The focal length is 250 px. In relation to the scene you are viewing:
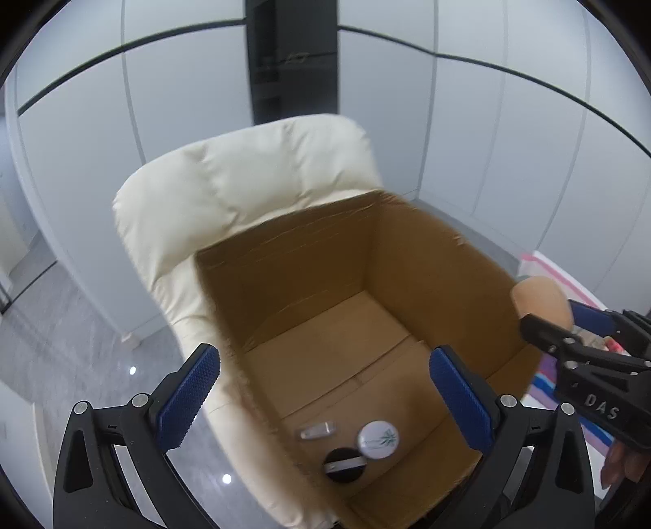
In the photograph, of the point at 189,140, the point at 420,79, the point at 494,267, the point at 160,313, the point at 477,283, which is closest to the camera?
the point at 494,267

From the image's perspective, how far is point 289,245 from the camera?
32.2 cm

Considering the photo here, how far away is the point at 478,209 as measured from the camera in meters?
1.28

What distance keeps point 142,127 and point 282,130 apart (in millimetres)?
467

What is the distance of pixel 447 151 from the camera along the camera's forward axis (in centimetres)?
125.9

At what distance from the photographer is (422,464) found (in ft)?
0.66

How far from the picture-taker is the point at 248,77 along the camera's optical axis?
22.85 inches

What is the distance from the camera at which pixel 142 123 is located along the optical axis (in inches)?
18.41

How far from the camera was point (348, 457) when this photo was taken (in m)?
0.27

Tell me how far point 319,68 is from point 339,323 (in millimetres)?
888

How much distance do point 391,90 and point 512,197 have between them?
2.855 ft

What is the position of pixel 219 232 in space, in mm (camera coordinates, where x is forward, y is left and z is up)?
(388, 174, 71)

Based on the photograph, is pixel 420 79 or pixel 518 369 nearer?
pixel 518 369

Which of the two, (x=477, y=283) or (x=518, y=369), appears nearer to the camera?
(x=518, y=369)

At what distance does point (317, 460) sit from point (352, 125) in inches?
23.78

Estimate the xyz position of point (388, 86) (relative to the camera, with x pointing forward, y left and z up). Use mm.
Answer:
(912, -306, 894)

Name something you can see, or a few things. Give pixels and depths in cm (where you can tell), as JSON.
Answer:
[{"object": "white round lid", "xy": [377, 440], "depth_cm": 27.6}, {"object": "cream padded chair", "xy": [244, 183], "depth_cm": 39.7}, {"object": "small clear case", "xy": [317, 429]}, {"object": "open cardboard box", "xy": [407, 252], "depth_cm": 35.4}]

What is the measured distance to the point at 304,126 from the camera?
1.410 feet
